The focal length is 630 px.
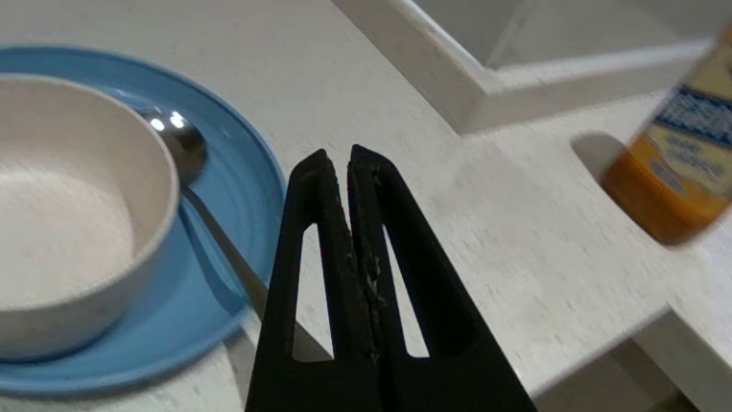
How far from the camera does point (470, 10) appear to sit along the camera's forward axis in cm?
42.9

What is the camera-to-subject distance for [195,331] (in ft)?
0.820

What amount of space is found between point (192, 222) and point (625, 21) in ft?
1.243

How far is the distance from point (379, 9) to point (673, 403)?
0.350 m

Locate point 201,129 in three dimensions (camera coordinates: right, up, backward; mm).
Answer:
(-92, 43, -336)

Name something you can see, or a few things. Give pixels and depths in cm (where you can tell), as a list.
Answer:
- metal spoon [178, 137]
- light-blue plate [180, 317]: 25.7 cm
- cream bowl [7, 210]: 26.1 cm

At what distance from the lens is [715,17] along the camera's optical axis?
1.943 feet

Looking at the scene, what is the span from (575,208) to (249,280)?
0.857 feet

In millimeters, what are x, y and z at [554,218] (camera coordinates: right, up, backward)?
(123, -8, -423)

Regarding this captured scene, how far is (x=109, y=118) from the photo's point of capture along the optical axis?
266 mm

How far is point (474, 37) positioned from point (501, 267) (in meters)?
0.164

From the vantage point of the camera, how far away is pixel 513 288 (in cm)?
36.1

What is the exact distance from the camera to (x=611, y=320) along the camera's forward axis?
37.3cm

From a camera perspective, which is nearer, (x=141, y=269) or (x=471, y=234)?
(x=141, y=269)

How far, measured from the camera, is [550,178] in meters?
0.456

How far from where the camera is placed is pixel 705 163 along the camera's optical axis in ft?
1.296

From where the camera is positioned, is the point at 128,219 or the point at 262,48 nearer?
the point at 128,219

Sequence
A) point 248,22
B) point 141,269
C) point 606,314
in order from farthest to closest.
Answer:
point 248,22 > point 606,314 > point 141,269
